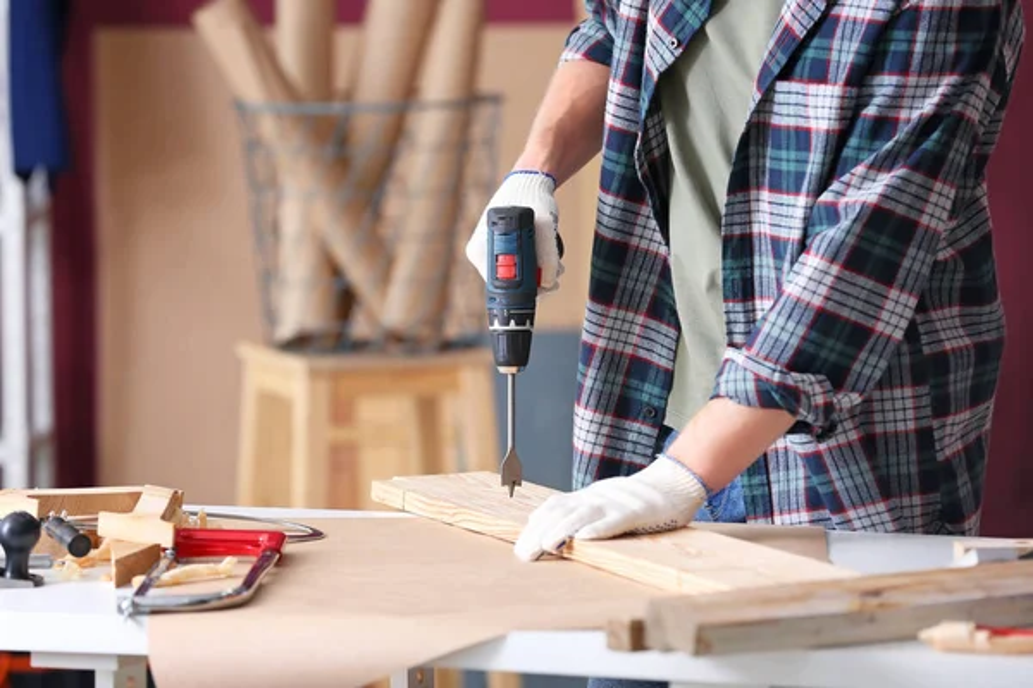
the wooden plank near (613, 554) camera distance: 2.36 m.
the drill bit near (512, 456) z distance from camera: 2.60 m.
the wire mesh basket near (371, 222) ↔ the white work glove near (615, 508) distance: 1.72 m.
